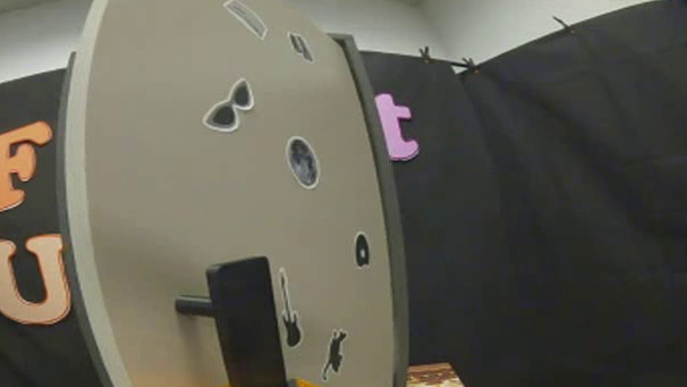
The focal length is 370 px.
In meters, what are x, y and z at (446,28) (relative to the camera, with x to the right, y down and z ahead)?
(0.590, -1.004, 1.714)

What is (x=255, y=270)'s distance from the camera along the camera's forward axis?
0.351ft

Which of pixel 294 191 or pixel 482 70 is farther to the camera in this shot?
pixel 482 70

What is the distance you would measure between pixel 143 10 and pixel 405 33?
6.309 ft

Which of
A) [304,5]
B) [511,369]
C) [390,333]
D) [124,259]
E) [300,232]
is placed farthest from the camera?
[304,5]

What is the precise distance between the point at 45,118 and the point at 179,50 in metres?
0.915

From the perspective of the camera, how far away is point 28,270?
1.811ft

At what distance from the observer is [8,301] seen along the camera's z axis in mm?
510

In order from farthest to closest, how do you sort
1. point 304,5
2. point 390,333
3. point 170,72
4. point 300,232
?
point 304,5 → point 390,333 → point 300,232 → point 170,72

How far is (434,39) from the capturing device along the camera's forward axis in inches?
72.27

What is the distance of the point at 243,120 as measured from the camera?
0.149m

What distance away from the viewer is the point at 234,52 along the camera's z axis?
6.11 inches

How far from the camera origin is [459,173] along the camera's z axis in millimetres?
844

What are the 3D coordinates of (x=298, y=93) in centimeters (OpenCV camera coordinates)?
(-2.3, -6.5, 19.9)

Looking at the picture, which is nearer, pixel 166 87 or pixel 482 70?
pixel 166 87

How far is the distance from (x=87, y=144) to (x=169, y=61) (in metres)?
0.056

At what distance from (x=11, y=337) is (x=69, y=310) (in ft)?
0.622

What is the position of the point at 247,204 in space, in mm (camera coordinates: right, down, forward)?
(-38, 5, 140)

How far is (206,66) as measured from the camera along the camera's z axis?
0.446ft

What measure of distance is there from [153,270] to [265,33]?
0.528ft

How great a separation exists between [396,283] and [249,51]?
20.1 cm

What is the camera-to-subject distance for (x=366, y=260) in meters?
0.231
